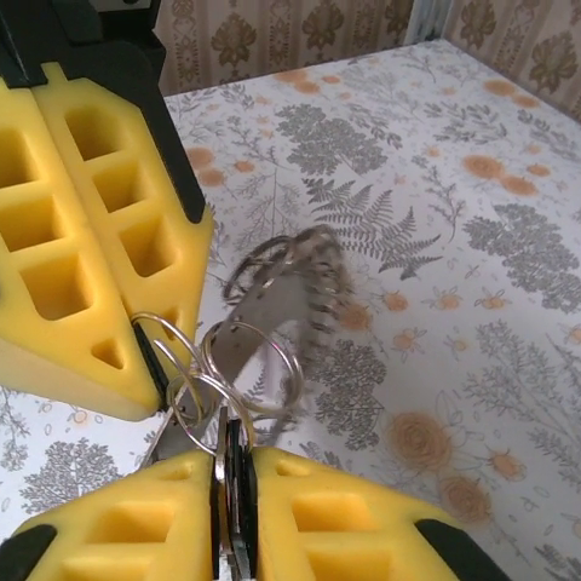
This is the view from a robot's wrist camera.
Give the distance from the end effector fingertips to the thin metal strip at <226, 510>.
1.3 centimetres.

